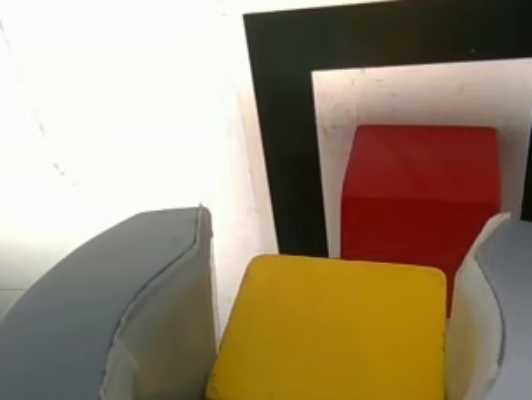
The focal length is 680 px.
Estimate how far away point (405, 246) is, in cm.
18.3
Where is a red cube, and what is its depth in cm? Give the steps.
Pixel: (419, 193)
Edge pixels: (343, 202), (498, 210)
Size in the image = sqrt((498 - 343)^2 + (210 - 202)^2) = 155 px
Actual size ≈ 3.9 cm
Distance from the camera = focal length * actual size / size in the image = 680 * 3.9 / 155 = 17.1 cm
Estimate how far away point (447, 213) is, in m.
0.175
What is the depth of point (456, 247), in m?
0.179
